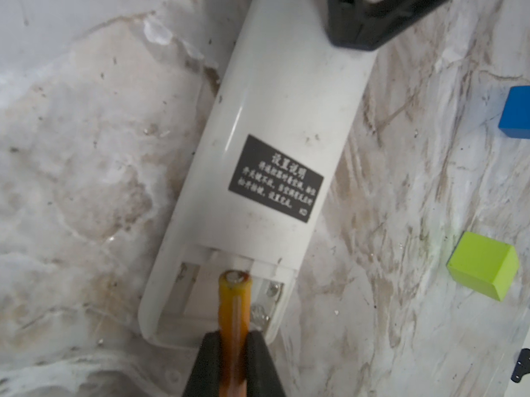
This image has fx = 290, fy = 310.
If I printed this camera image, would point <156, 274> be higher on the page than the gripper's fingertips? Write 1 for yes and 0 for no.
1.
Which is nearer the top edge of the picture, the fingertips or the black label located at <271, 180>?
The black label located at <271, 180> is nearer the top of the picture than the fingertips.
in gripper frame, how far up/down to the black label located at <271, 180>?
Shift 5 centimeters up.
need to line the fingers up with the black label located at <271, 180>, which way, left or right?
Looks like right.
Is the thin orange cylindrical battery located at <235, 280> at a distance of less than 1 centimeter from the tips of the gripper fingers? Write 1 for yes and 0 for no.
0
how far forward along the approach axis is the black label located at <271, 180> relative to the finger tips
It's 2 centimeters.
